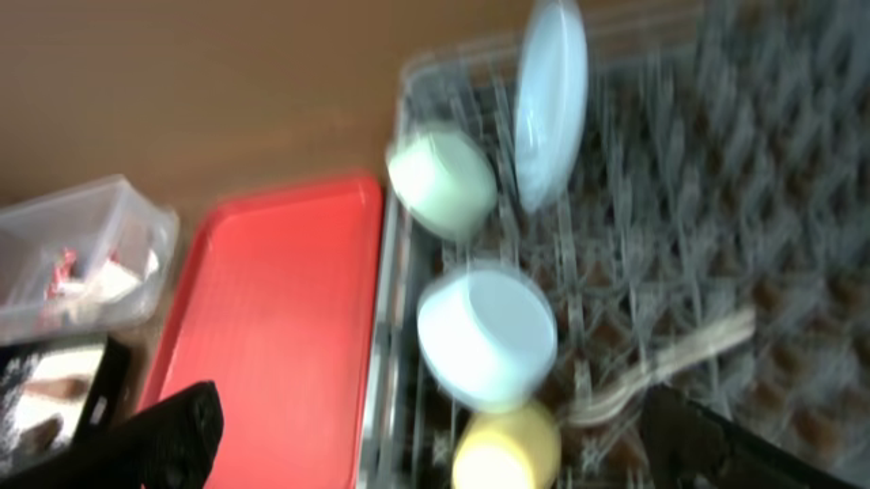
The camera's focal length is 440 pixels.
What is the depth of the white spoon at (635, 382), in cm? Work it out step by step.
Physical size ≈ 18.2 cm
Endpoints: (568, 422), (755, 314)
Size in the image = √((755 - 568)² + (422 - 314)²) = 216 px
Depth = focal length × physical size / size in the image = 440 × 18.2 / 216 = 37.1 cm
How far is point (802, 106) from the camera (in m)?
0.428
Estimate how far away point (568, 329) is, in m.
0.416
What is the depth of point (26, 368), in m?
0.637
